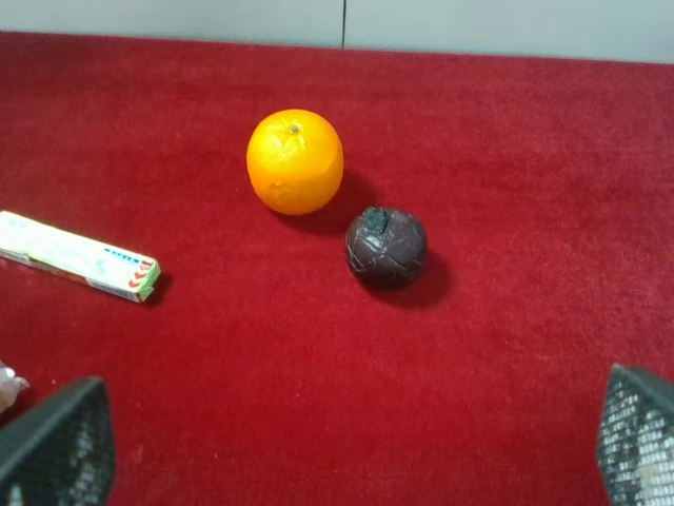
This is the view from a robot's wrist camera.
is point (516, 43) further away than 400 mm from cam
yes
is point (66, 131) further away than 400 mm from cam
yes
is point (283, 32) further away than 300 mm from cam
yes
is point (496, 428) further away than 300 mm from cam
yes
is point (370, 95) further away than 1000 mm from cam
no
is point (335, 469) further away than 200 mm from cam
yes
